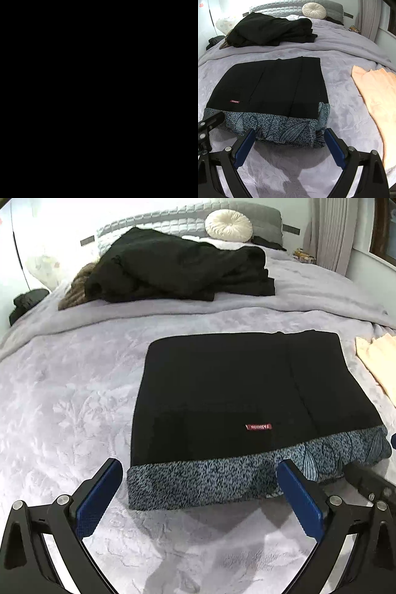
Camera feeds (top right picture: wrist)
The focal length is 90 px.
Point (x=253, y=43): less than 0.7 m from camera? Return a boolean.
true
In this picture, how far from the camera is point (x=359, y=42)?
0.476 m
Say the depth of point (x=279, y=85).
0.181 m
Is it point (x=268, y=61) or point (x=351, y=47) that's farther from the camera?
point (x=351, y=47)
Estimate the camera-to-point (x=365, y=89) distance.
0.224 m
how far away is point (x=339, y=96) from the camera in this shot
0.224 m
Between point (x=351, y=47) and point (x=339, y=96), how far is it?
0.377 m
